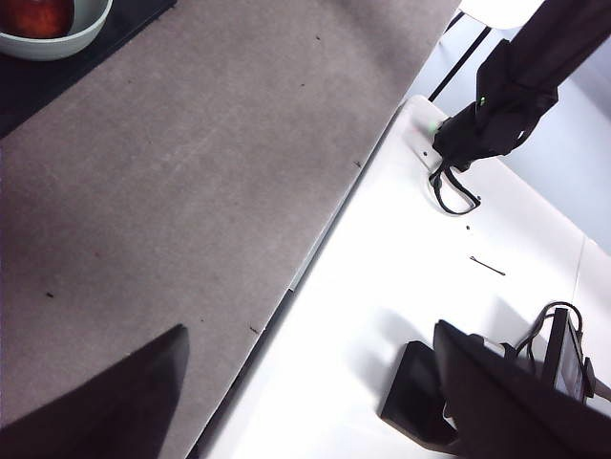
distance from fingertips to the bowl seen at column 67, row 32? 36.4 cm
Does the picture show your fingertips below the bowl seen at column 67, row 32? yes
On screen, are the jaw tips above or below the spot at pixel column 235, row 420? above
